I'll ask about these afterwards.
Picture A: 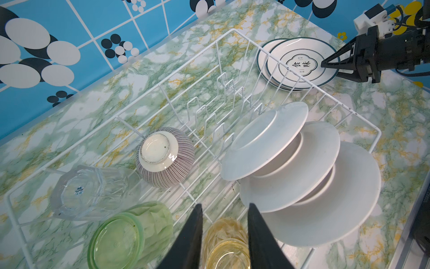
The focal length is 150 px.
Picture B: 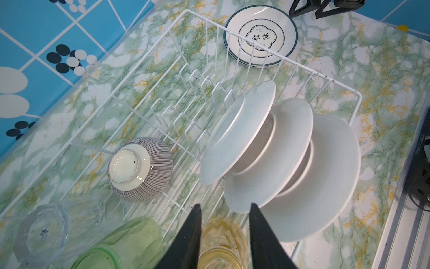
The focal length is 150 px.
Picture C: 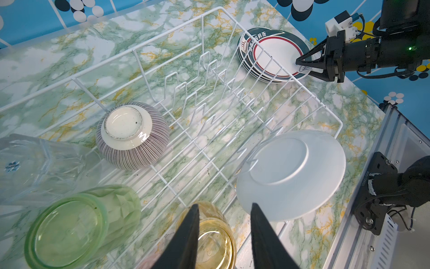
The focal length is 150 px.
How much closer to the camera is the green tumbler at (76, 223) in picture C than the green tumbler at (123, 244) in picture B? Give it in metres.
0.045

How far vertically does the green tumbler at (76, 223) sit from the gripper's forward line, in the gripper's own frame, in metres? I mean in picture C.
down 0.061

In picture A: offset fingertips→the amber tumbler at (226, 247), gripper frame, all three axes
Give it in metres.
right 0.004, down 0.119, forward 0.040

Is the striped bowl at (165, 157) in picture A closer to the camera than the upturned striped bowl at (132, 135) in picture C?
No.

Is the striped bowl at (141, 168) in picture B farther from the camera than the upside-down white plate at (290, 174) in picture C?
Yes.

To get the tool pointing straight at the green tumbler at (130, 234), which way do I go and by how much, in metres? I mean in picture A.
left 0.114, down 0.108

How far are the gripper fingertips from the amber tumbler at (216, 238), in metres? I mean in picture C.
0.108

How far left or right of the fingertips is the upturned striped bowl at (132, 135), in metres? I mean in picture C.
left 0.131

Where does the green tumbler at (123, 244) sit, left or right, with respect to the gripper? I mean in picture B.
left

